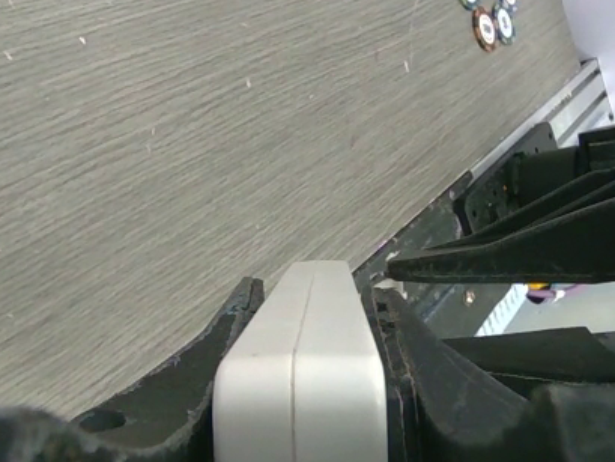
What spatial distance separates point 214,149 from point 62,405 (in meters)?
0.140

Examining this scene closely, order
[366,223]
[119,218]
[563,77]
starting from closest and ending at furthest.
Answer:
1. [119,218]
2. [366,223]
3. [563,77]

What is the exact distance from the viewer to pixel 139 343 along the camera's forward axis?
0.292 m

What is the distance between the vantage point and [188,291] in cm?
31.4

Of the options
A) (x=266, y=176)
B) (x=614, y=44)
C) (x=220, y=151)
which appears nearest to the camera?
(x=220, y=151)

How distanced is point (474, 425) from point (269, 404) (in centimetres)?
2.2

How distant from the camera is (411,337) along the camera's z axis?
0.108 metres

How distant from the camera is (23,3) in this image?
269mm

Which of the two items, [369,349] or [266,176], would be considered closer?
[369,349]

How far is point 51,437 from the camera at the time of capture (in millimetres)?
40

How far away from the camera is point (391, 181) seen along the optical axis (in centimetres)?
44.2

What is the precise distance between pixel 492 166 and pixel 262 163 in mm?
264

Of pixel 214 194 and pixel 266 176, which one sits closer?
pixel 214 194

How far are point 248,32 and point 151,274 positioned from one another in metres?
0.148

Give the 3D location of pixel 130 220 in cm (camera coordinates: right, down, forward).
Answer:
(-7.9, -0.5, 29.5)

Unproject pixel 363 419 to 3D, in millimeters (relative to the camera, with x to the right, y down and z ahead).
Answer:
(6, 20, 70)

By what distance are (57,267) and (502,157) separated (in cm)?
41.0

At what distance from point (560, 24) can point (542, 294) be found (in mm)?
319

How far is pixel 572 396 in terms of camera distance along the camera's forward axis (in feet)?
0.140

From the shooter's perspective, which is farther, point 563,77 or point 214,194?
point 563,77

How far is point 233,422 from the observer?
71 mm

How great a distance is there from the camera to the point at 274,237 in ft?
1.173

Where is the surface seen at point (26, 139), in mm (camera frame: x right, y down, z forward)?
(-113, -37, 264)
